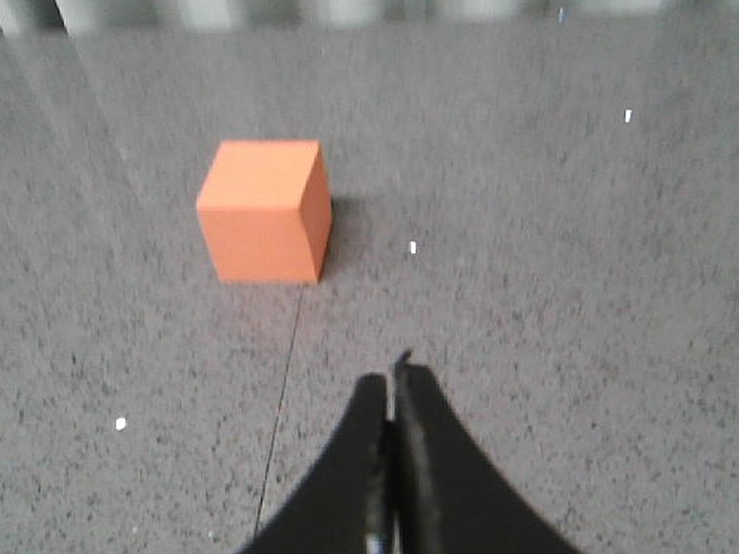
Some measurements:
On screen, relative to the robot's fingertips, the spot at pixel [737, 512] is lower.
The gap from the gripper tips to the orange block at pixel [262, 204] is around 12 inches.
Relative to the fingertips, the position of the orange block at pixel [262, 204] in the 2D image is higher.
